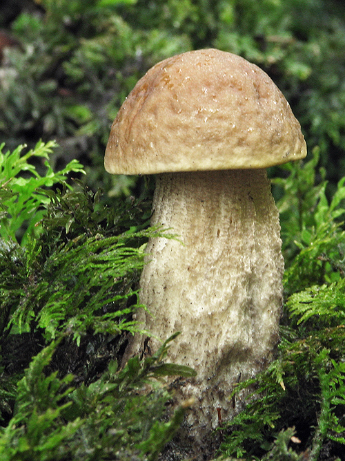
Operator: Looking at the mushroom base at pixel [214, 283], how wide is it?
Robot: Somewhere near 3.9 centimetres.
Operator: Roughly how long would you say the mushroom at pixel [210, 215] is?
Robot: I'd say 10.3 centimetres.
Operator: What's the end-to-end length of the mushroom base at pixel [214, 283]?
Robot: 7.5 centimetres, roughly.
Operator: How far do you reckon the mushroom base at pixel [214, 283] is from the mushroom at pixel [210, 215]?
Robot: ~1.9 centimetres
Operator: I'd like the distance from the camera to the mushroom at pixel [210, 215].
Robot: Estimated at 16.4 centimetres.
